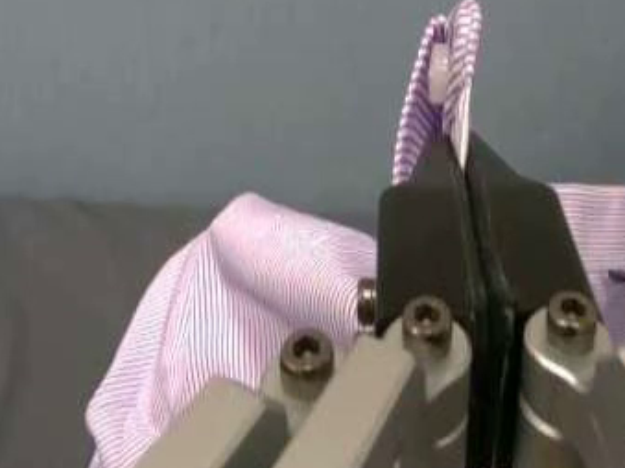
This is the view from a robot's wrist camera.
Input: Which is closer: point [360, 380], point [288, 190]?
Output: Point [360, 380] is nearer the lens.
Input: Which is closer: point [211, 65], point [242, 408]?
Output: Point [242, 408] is nearer the lens.
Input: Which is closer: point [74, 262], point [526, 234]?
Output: Point [526, 234] is nearer the lens.
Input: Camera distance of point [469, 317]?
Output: 10.0 cm from the camera.
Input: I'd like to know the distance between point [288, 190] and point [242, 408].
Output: Just about 57.6 cm.
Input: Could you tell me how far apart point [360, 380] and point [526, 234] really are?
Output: They're about 4.9 cm apart.
